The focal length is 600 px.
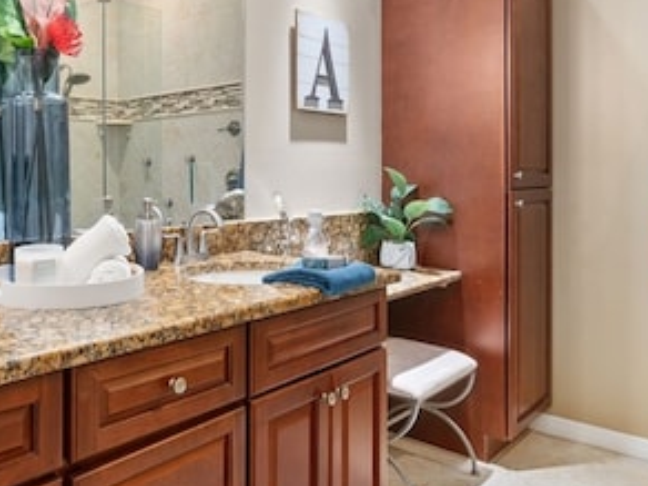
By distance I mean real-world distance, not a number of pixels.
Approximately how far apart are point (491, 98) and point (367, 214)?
2.26ft

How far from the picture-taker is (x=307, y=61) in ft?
7.81

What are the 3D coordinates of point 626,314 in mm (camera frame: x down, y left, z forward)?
(269, -1219, 2991)

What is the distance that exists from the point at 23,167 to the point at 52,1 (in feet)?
1.46

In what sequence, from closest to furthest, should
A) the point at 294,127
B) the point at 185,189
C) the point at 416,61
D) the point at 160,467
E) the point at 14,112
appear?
the point at 160,467 < the point at 14,112 < the point at 185,189 < the point at 294,127 < the point at 416,61

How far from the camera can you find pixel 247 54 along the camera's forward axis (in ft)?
6.89

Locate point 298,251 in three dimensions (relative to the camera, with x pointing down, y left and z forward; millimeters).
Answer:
(24, 119, 2387)

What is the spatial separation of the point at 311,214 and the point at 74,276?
1.16 m

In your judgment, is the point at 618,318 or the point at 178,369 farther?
the point at 618,318

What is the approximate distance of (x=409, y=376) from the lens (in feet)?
7.51

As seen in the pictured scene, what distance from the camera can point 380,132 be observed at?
2.94 meters

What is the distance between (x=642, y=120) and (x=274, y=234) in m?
1.67

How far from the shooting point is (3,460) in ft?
2.81

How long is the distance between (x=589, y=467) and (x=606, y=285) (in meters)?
0.75

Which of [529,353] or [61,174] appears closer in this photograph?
[61,174]

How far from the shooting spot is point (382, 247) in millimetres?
2758

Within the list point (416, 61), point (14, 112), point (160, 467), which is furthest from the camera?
point (416, 61)

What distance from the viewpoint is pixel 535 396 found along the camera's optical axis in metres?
3.01

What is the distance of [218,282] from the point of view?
1.64 metres

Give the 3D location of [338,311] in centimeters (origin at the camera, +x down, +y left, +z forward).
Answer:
(17, -2, 162)

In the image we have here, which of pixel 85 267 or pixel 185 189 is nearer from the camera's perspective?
pixel 85 267

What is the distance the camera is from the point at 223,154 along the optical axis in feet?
6.76

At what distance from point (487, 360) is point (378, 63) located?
137 centimetres
